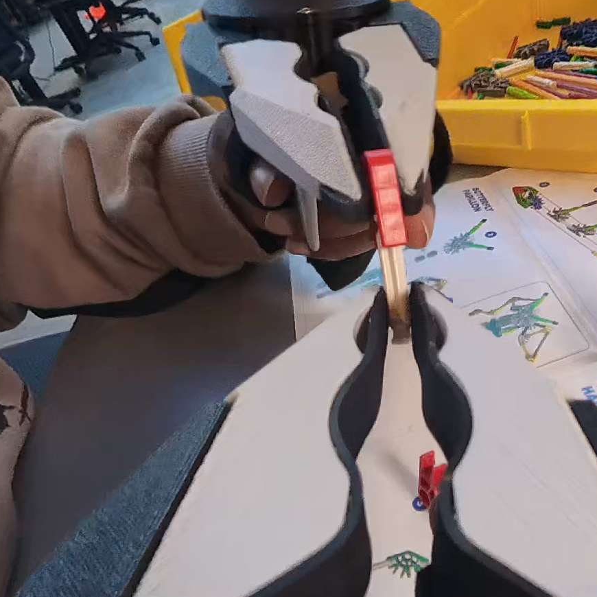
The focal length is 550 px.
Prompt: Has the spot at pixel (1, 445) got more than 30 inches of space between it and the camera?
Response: No.

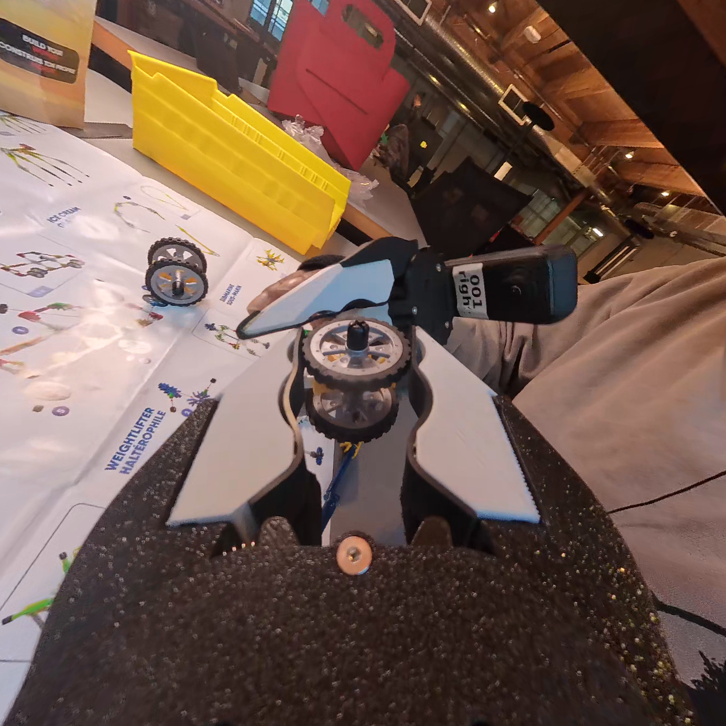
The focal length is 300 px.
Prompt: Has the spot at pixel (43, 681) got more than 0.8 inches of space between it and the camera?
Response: Yes.

